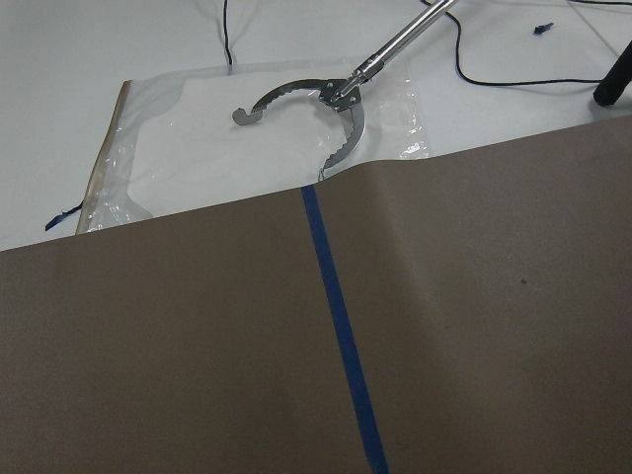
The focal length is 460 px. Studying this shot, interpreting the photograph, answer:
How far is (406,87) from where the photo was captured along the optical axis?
554mm

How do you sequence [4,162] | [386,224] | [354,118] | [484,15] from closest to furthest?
1. [386,224]
2. [354,118]
3. [4,162]
4. [484,15]

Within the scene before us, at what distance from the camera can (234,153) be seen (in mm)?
515

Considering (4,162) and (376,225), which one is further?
(4,162)

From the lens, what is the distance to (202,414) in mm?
274

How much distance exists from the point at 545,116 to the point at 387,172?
276 millimetres

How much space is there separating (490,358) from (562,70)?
434mm

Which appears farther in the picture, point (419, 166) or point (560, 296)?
point (419, 166)

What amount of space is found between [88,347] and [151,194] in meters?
0.223

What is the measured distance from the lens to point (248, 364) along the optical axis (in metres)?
0.287

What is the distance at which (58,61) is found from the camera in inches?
25.33

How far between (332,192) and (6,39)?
25.34 inches

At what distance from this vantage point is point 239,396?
27.7 centimetres

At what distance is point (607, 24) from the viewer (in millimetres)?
587

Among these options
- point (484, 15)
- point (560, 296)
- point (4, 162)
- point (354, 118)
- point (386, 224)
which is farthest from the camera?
point (484, 15)

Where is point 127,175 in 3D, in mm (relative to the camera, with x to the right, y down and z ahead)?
(-208, -71, 508)

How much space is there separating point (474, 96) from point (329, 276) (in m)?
0.348

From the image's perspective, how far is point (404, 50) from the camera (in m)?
0.590

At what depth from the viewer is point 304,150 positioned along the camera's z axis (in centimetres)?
51.0

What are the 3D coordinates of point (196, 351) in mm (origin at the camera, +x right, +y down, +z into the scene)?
(-77, 71, 295)

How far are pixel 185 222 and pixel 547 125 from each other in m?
0.404

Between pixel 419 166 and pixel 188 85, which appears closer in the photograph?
pixel 419 166

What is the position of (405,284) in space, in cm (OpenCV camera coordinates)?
(5.9, 3.0, 30.4)
